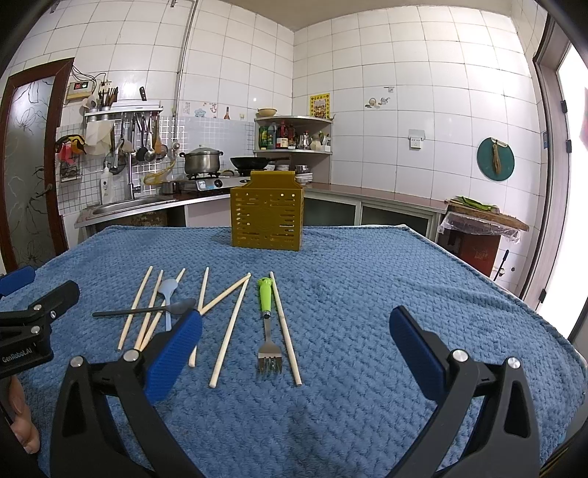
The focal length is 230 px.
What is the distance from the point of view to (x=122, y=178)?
3.881ft

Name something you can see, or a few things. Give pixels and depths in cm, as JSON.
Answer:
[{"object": "pale blue spoon", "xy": [168, 294], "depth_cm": 28.0}, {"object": "blue towel", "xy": [368, 279], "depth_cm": 36.1}, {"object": "yellow slotted utensil holder", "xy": [267, 213], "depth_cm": 46.6}, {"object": "green handle", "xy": [267, 320], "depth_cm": 25.9}, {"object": "dark spoon", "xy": [147, 310], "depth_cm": 24.0}, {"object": "covered stand", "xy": [481, 228], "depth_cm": 101.0}]

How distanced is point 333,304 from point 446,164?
1.763m

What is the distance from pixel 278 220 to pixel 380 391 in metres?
0.373

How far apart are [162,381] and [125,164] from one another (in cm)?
164.6

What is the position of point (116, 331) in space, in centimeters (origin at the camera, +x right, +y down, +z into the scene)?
(-22.0, 11.1, 19.9)

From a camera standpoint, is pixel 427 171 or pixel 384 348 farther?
pixel 427 171

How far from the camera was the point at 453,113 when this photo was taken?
125.1cm

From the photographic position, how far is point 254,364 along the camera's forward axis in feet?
0.634

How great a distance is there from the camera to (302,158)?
2.334 meters

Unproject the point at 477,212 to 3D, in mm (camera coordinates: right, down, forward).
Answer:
(1172, -186, 1092)

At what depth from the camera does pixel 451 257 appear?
44.2cm

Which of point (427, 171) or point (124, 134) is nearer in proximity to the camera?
point (124, 134)

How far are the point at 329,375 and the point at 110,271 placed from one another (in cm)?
43.4

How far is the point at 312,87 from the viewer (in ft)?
6.604

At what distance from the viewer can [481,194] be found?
1.286m

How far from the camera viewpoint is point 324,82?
191.2 cm

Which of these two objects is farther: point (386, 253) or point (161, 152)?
point (161, 152)
